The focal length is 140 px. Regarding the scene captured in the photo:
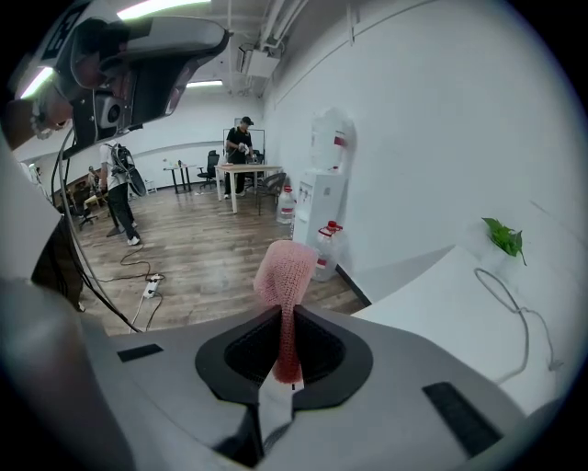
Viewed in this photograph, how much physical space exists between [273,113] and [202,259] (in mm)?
3415

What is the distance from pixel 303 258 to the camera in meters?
0.127

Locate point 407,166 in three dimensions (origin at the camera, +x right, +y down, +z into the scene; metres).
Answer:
(0.611, -0.377, 0.575)

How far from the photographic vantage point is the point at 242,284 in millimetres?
1101

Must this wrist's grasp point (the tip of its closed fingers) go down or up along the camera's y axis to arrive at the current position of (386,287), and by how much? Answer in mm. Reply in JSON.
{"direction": "down", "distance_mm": 278}

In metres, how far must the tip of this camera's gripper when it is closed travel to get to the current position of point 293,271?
0.028

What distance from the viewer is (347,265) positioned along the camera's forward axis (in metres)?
1.160

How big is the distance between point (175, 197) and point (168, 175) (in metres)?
1.442

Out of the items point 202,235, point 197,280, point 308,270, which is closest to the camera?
point 308,270

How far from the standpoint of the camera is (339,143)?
886 millimetres

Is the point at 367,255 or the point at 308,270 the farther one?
the point at 367,255

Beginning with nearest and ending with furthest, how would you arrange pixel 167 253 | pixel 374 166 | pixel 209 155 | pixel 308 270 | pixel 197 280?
pixel 308 270
pixel 374 166
pixel 197 280
pixel 167 253
pixel 209 155

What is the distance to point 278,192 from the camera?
7.343 ft

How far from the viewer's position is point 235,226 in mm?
1922

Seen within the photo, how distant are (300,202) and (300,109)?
1.426 m

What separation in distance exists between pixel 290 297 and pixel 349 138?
122.3 cm

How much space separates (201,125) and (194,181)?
1.854 meters

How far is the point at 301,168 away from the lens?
5.796 feet

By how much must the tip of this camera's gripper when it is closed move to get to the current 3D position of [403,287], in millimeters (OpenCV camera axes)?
(204, 35, 95)

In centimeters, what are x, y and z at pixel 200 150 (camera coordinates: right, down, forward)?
(-297.3, -281.8, 359.6)

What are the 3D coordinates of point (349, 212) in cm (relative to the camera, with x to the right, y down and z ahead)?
(45.5, -20.6, 106.6)

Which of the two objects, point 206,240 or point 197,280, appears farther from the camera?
point 206,240

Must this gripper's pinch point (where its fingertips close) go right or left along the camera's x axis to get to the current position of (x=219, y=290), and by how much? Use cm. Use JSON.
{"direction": "left", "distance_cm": 59.4}

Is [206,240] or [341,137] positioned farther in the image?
[206,240]

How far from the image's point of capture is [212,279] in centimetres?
110.8

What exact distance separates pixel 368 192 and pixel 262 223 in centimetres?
154.9

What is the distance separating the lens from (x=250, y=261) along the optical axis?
134.9 centimetres
